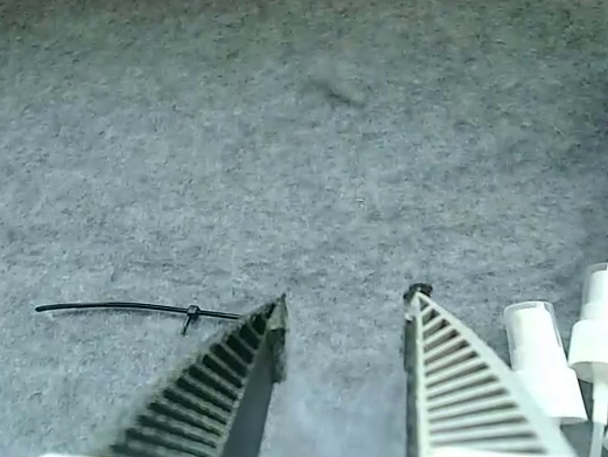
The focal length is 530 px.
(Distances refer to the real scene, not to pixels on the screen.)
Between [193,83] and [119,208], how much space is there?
0.285 ft

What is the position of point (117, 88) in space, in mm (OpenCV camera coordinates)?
(-110, -82, 311)

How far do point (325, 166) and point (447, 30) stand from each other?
0.11 metres

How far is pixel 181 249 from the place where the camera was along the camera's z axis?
9.79 inches

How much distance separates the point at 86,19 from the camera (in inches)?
13.75

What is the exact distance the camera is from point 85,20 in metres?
0.35

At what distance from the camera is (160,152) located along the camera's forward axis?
11.07 inches

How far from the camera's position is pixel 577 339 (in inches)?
7.37

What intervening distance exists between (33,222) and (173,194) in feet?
0.25

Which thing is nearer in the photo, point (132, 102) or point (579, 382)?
point (579, 382)

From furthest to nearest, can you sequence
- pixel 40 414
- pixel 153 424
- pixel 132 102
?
pixel 132 102 > pixel 40 414 > pixel 153 424

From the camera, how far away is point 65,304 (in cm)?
24.0

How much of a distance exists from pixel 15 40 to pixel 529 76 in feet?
1.04

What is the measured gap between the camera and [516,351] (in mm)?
190

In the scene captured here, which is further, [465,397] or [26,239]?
[26,239]

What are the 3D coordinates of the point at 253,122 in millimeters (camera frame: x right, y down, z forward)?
(-27, -57, 281)

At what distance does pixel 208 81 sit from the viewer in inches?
11.90

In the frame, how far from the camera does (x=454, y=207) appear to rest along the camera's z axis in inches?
9.30

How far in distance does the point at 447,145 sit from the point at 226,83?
0.13 metres

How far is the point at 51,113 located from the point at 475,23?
0.807ft

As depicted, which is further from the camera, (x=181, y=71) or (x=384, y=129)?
(x=181, y=71)

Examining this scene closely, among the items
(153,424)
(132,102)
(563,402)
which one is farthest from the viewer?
(132,102)

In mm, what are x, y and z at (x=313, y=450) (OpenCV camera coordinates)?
(3, 83, 195)
